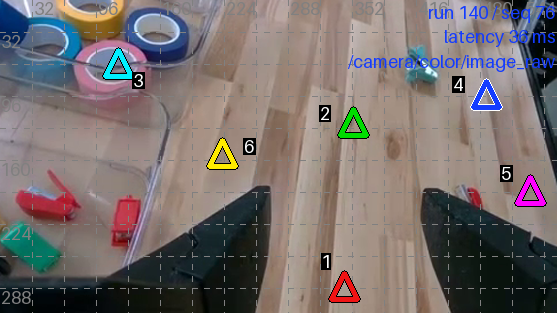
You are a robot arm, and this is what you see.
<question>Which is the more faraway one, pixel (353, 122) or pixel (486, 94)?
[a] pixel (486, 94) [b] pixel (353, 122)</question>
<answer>a</answer>
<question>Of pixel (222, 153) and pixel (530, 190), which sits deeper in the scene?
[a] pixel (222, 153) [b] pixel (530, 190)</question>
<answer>b</answer>
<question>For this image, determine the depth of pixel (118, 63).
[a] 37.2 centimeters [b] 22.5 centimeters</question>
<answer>a</answer>
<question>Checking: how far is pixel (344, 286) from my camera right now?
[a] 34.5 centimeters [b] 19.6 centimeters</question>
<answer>a</answer>
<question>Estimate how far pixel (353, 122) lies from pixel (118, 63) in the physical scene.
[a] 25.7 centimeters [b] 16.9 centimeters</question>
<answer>a</answer>
